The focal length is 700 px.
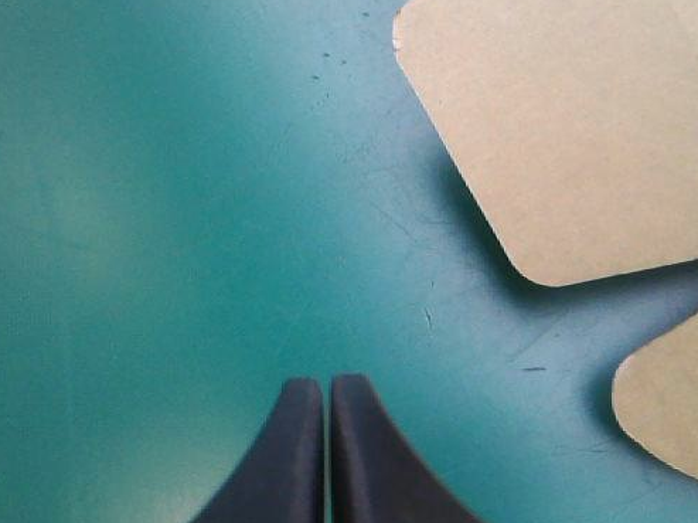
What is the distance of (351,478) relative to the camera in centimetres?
8.6

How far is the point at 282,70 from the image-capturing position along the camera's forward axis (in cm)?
37.1

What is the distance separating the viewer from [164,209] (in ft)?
1.206

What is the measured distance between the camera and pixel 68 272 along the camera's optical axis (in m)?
0.371

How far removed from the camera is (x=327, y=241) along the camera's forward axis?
13.73 inches

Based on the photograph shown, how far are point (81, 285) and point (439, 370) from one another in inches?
7.55

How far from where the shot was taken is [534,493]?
31.3 cm

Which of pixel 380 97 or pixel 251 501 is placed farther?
pixel 380 97

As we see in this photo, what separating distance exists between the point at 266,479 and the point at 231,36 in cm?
33.6

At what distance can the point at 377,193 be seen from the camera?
349 mm

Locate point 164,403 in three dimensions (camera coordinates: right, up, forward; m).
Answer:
(-0.092, -0.070, 0.347)

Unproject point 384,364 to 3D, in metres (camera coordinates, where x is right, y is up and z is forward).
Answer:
(0.017, -0.049, 0.333)

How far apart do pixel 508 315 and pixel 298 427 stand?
245 mm

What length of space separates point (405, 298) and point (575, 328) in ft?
0.253

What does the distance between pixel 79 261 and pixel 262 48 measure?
151 mm

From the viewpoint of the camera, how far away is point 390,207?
0.347 m

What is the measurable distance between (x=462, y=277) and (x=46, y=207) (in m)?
0.228

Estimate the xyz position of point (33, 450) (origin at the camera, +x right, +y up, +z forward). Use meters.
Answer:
(-0.160, -0.096, 0.354)

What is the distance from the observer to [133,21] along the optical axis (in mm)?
393

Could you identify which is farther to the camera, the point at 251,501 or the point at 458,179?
the point at 458,179
